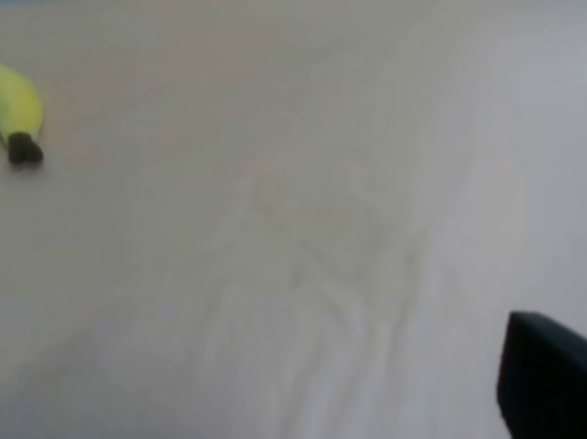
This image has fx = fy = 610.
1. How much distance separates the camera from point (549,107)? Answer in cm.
Around 53.3 cm.
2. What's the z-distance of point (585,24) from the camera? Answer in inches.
23.4 in.
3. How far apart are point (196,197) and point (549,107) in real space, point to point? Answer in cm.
Somewhere around 31.2 cm.
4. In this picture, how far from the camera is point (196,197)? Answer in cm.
Estimated at 50.2 cm.
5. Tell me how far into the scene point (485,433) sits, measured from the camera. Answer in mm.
About 380 mm from the camera.
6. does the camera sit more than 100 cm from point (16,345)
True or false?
false
